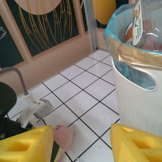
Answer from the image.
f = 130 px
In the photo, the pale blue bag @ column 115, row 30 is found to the right of the gripper.
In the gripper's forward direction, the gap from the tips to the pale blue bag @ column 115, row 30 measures 17.6 centimetres.
